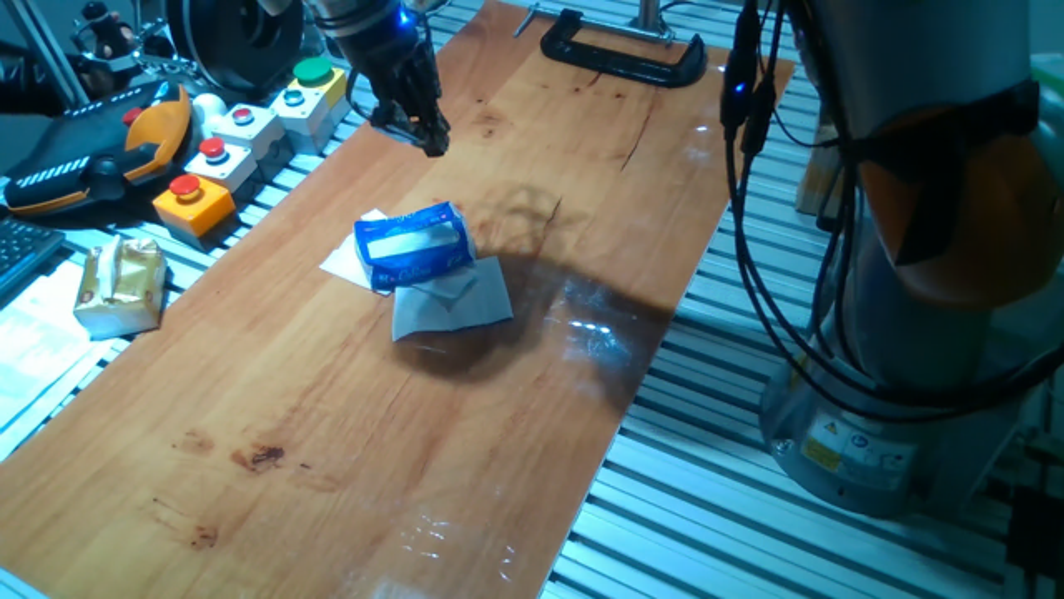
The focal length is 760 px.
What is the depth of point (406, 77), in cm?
76.3
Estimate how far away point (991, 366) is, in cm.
65.9
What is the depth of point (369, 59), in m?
0.727
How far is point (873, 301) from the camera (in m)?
0.673
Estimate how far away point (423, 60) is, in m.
0.815
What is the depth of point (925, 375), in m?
0.650
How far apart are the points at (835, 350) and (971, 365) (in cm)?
10.8
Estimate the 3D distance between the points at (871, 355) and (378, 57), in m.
0.526
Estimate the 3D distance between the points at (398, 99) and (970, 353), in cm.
57.4
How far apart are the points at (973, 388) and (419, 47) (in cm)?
62.5
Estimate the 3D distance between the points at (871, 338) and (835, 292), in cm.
5.7
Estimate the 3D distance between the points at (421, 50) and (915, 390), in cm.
58.5
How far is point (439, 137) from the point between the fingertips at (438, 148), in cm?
1.3
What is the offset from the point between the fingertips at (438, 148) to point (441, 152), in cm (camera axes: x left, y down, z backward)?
-0.6, 0.7, 1.5
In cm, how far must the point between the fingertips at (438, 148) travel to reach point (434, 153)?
2.3
